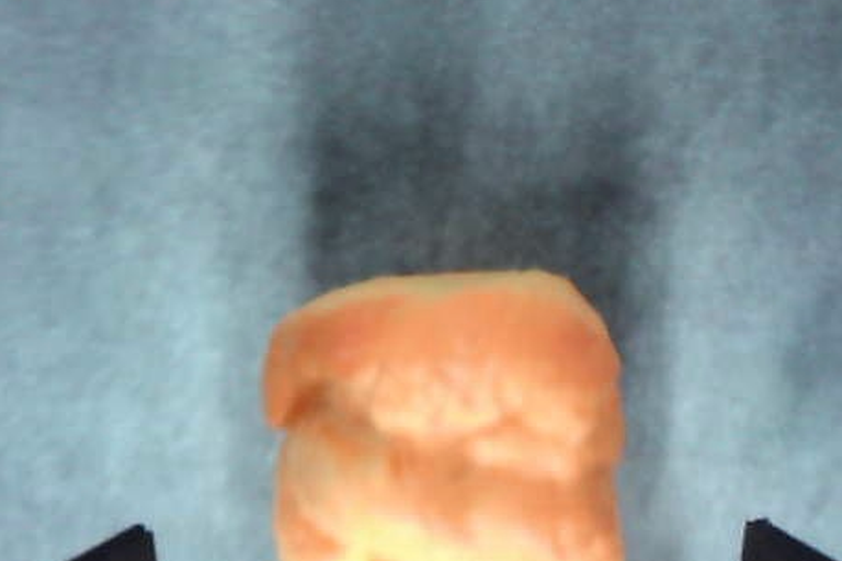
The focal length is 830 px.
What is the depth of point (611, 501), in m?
0.120
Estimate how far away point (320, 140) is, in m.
0.151
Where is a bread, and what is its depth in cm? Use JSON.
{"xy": [447, 407], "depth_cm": 11.0}
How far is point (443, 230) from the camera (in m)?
0.152
